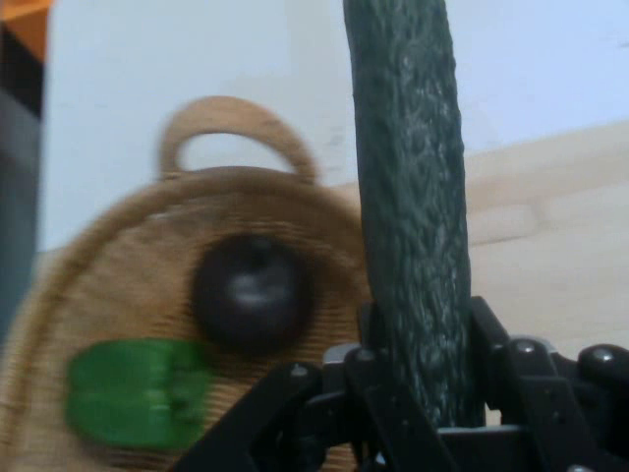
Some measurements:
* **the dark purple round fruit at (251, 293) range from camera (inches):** 13.7
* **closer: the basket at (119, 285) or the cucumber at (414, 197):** cucumber
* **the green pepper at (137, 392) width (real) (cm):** 8.3
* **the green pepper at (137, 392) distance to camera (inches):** 13.5
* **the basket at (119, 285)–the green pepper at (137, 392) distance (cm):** 7.4
